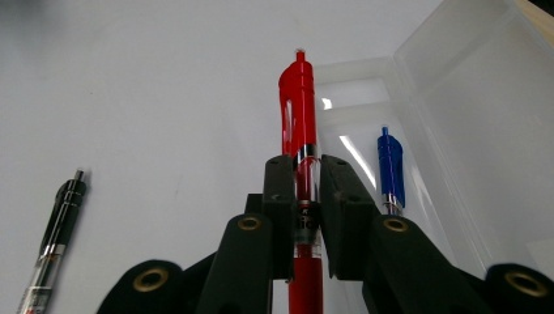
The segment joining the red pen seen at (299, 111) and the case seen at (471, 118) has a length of 13.2 centimetres.
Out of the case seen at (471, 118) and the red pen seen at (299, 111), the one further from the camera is the case.
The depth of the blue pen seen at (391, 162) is 18.7 centimetres.
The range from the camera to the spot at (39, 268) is 16.9 centimetres.
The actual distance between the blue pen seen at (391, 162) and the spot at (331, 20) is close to 15.9 centimetres.
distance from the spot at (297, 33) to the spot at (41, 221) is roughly 25.1 centimetres
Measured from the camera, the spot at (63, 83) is 25.0 centimetres away.
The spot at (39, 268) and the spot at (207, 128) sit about 13.5 centimetres from each other.
